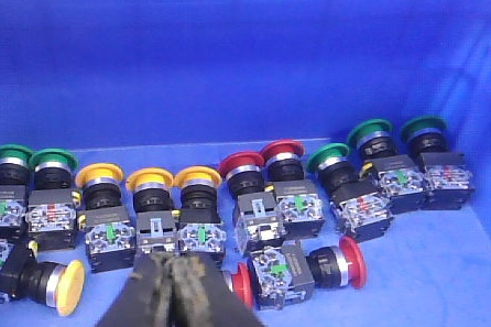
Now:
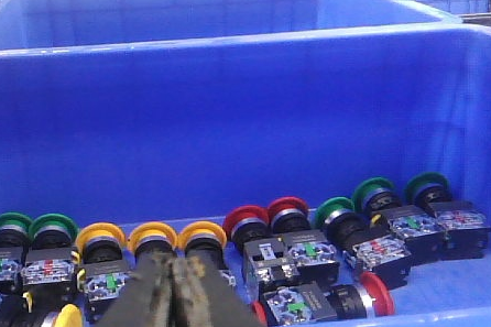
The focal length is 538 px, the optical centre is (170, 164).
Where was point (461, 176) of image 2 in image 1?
[460, 125]
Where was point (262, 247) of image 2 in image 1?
[254, 202]
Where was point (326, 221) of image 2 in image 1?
[319, 166]
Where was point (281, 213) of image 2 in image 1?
[276, 157]
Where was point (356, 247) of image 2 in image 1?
[342, 203]
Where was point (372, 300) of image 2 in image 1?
[348, 264]
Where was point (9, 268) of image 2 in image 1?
[13, 210]
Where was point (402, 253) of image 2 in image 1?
[385, 214]
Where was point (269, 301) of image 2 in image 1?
[254, 260]
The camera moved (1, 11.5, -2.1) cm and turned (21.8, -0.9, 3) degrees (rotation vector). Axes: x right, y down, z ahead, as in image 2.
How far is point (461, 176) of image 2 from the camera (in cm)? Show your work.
Match in image 1: (460, 125)
Lens distortion: small
Corrected for the turn = (460, 125) rotated by (-21.8, 0.9, -3) degrees = (486, 319)
Parallax in y = 319 - 176 = 143 px
Pixels from centre = 319 - 164 = 155 px
Depth = (focal length * move down - pixels from centre * move ahead) / parallax = (538 * 11.5 - 155 * (-2.1)) / 143 = (6187 - (-325.5)) / 143 = 6512.5 / 143 = 45.5 cm
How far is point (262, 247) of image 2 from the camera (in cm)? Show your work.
Match in image 1: (254, 202)
Lens distortion: small
Corrected for the turn = (254, 202) rotated by (-21.8, 0.9, -3) degrees = (280, 419)
Parallax in y = 419 - 247 = 172 px
Pixels from centre = 419 - 164 = 255 px
Depth = (focal length * move down - pixels from centre * move ahead) / parallax = (538 * 11.5 - 255 * (-2.1)) / 172 = (6187 - (-535.5)) / 172 = 6722.5 / 172 = 39.1 cm
